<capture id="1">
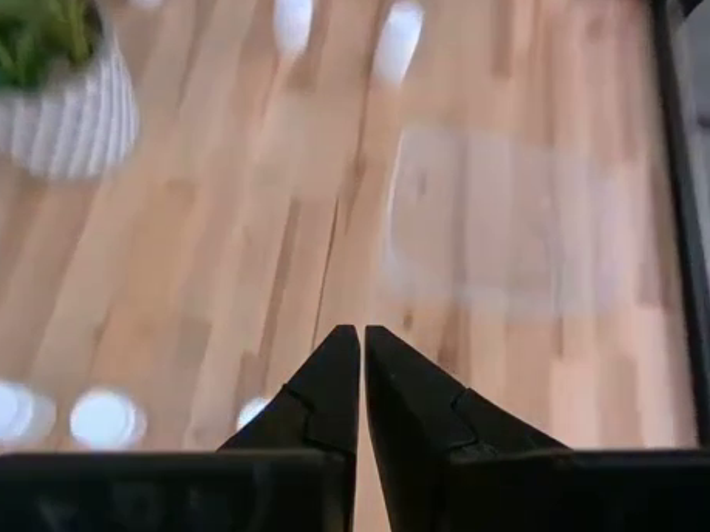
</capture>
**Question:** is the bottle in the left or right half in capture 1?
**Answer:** left

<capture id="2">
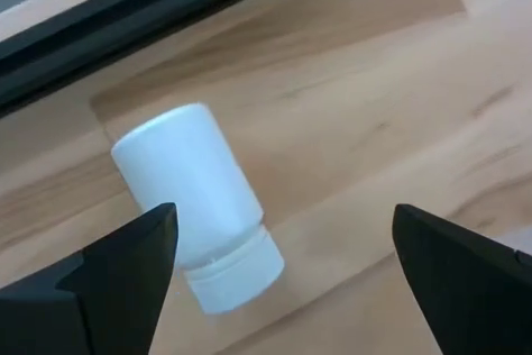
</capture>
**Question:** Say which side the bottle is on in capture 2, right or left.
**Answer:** left

